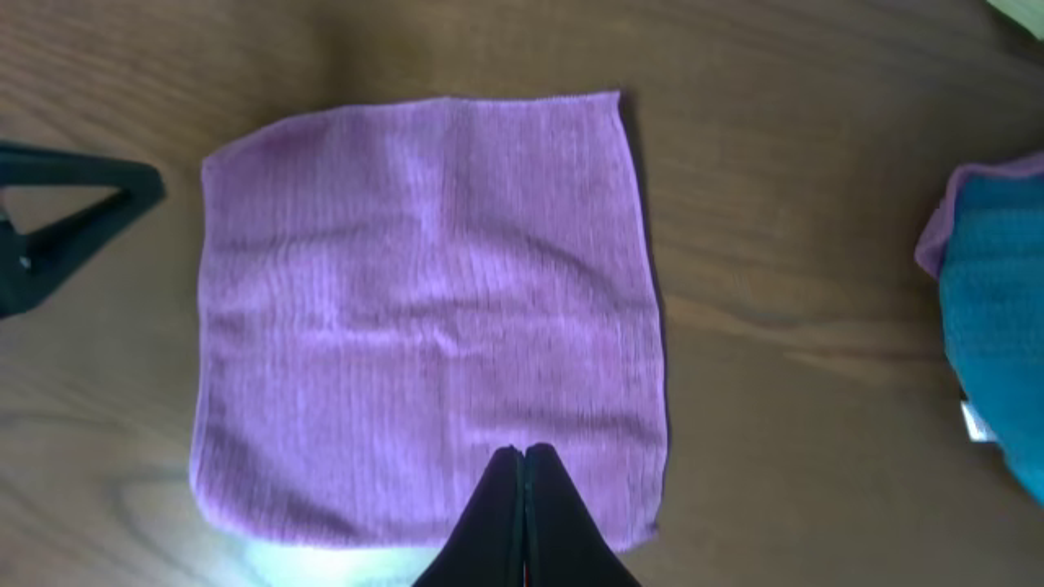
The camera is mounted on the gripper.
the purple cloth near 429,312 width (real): 30.7 centimetres.
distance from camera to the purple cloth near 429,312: 35.1 centimetres.
